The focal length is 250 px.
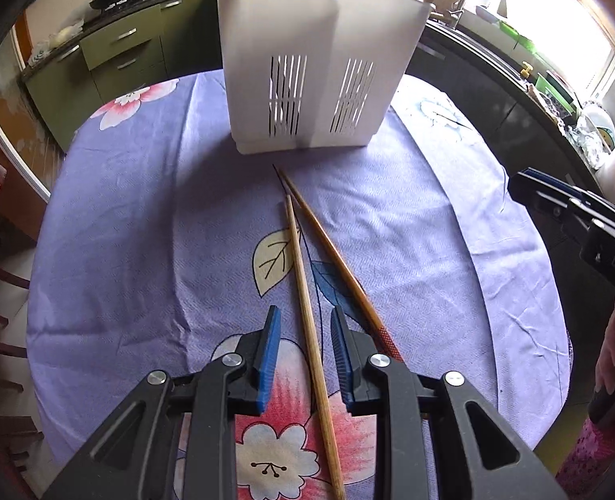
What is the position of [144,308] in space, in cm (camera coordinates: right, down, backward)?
(-11.5, 4.1, -14.3)

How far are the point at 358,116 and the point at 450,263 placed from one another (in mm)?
149

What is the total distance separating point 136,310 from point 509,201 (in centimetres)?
41.7

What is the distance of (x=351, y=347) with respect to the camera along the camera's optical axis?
86 millimetres

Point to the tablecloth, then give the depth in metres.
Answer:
(146, 251), 0.160 metres

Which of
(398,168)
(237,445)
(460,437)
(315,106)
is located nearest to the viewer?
(460,437)

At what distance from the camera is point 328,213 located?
192 mm

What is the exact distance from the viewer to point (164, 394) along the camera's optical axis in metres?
0.06

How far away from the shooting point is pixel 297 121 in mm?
183

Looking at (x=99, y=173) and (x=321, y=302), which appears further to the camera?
(x=99, y=173)

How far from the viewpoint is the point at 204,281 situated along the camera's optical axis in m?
0.16

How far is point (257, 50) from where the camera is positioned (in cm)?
11.6

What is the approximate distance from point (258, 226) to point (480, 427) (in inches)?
6.92

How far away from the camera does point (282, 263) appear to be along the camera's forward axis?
0.560ft

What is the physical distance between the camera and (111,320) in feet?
0.44

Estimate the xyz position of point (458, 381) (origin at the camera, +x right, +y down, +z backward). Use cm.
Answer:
(5.0, 4.3, -6.1)

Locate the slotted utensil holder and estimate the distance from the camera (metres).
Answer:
(307, 70), 0.138 metres

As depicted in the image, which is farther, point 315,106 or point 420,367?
point 315,106

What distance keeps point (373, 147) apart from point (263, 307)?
18.9 cm
